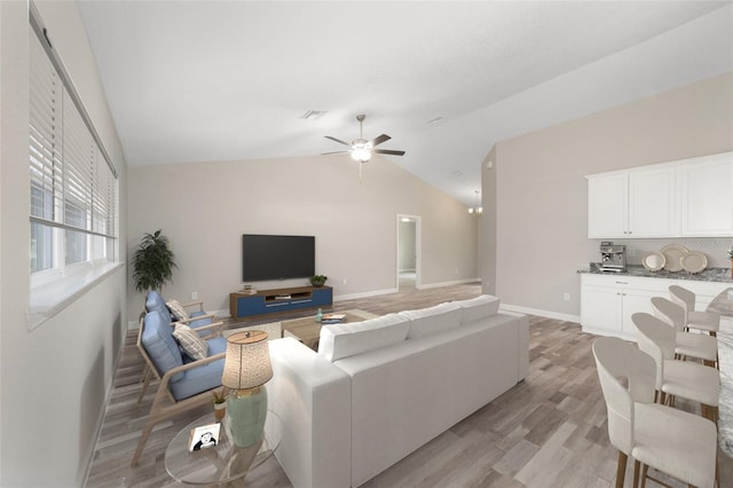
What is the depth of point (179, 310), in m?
3.277
